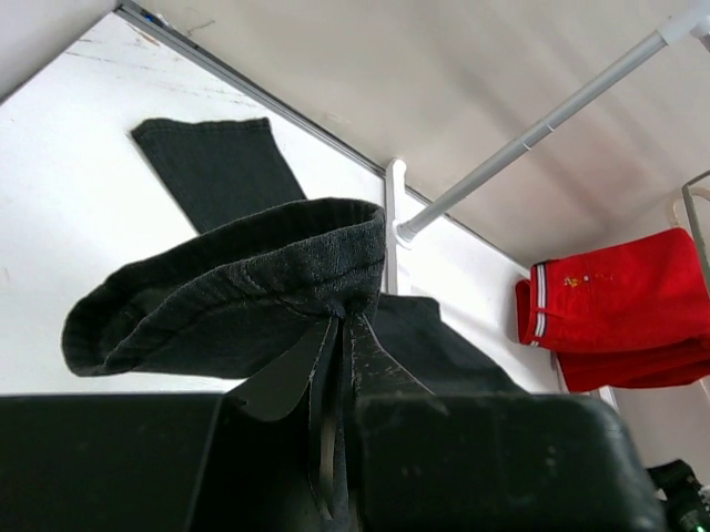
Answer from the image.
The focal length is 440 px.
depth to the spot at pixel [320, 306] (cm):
14.4
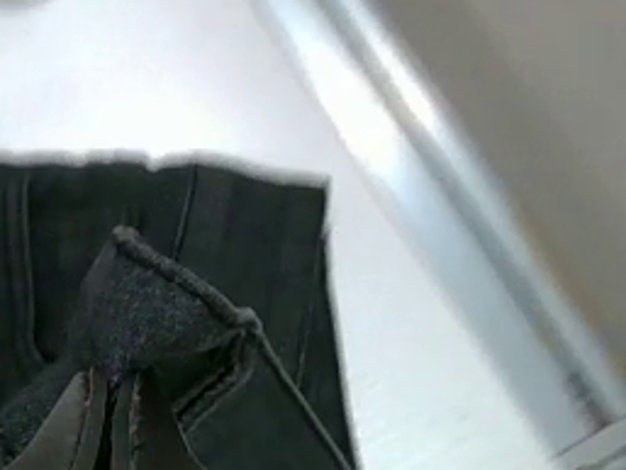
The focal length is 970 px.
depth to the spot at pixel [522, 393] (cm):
37.3
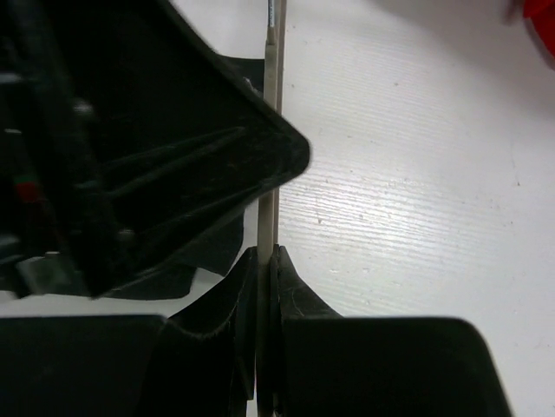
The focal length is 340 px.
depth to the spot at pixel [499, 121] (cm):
28.0
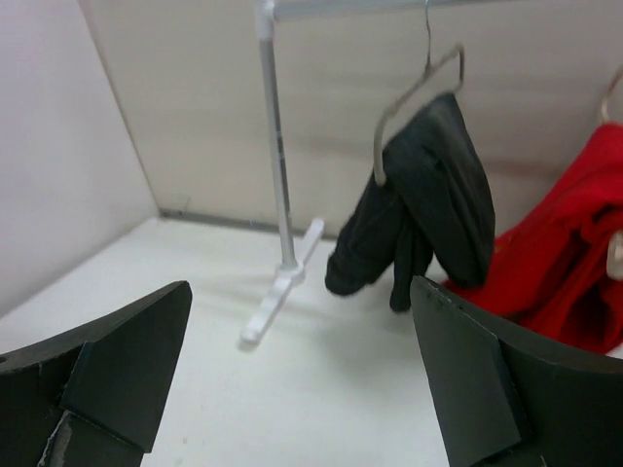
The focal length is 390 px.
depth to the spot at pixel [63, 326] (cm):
70.8
